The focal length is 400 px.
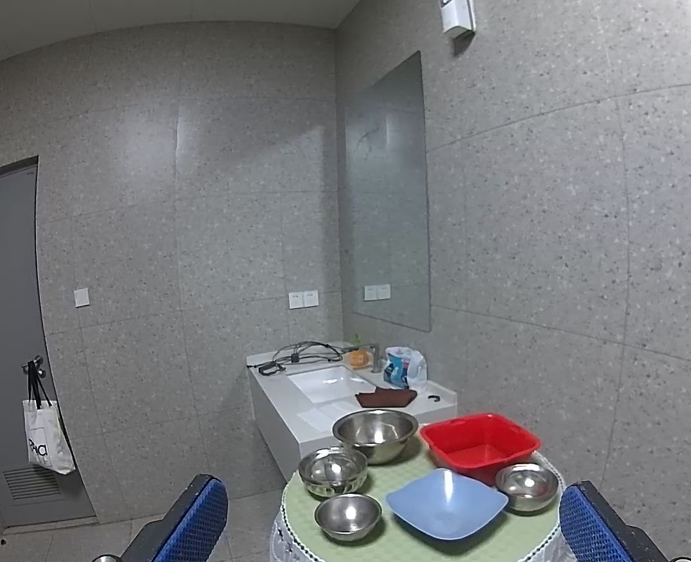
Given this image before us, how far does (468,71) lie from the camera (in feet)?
3.883

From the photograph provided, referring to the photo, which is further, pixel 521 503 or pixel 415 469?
pixel 415 469

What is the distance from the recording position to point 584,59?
2.495ft

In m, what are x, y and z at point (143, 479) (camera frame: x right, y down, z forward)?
(-1.240, 1.089, 1.926)

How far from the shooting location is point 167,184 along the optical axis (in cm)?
198.7

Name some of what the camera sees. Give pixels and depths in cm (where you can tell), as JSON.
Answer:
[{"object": "blue square dish", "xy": [447, 504], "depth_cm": 64.2}, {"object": "small steel bowl", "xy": [527, 487], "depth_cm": 62.6}, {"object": "red square basin", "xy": [481, 442], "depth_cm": 88.6}, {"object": "white washbasin counter", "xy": [275, 393], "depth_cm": 164.4}, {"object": "large steel bowl", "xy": [376, 432]}]

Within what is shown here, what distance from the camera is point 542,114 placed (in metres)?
0.926

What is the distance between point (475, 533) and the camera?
1.835ft

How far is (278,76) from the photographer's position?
2.185 meters

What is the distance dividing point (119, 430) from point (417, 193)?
1.970 m

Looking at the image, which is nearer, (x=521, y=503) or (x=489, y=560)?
(x=489, y=560)

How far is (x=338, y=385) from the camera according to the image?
1.721 meters

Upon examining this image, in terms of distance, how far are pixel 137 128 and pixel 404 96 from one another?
1.430m

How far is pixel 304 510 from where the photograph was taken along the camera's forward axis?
687 mm

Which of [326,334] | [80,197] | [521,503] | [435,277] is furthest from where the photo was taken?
[326,334]

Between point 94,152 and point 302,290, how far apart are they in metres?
1.494

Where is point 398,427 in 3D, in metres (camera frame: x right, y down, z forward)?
(0.132, 0.368, 0.948)

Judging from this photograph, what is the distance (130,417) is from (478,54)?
2.339 meters
